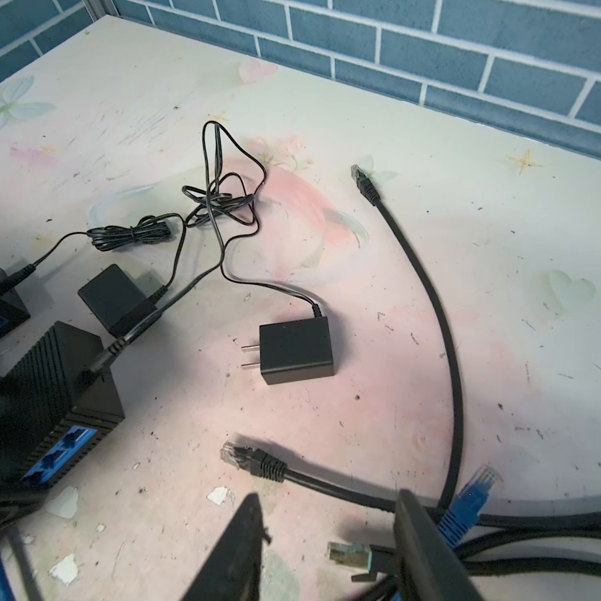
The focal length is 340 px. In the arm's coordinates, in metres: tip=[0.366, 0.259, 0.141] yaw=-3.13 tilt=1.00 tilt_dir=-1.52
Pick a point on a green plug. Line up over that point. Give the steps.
Green plug: at (348, 554)
Where the gripper would land: (334, 519)
Error right in the picture ≈ 0.008 m
Error up in the picture ≈ -0.016 m
Picture right, in the arm's axes = (cos(yaw), sin(yaw)) = (cos(-3.13), sin(-3.13)) = (-1.000, -0.012)
Picture up, in the arm's axes = (-sin(yaw), cos(yaw)) = (0.012, -1.000)
Move = error right × picture right + error up × picture up = 0.008 × (-1.000, -0.012) + (-0.016) × (0.012, -1.000) = (-0.008, 0.016) m
New position = tip + move = (0.366, 0.259) + (-0.008, 0.016) = (0.358, 0.275) m
Length of the move = √((-0.008)² + 0.016²) = 0.018 m
Lined up before moving (within 0.02 m)? 0.018 < 0.02, so yes
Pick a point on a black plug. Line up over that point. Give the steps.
Black plug: at (250, 461)
Where the gripper would land: (334, 519)
Error right in the picture ≈ -0.051 m
Error up in the picture ≈ 0.030 m
Picture right, in the arm's axes = (cos(yaw), sin(yaw)) = (cos(-3.13), sin(-3.13)) = (-1.000, -0.012)
Picture up, in the arm's axes = (-sin(yaw), cos(yaw)) = (0.012, -1.000)
Move = error right × picture right + error up × picture up = -0.051 × (-1.000, -0.012) + 0.030 × (0.012, -1.000) = (0.051, -0.029) m
New position = tip + move = (0.366, 0.259) + (0.051, -0.029) = (0.417, 0.230) m
Length of the move = √(0.051² + (-0.029)²) = 0.059 m
Lined up before moving (within 0.02 m)? 0.059 ≥ 0.02, so no
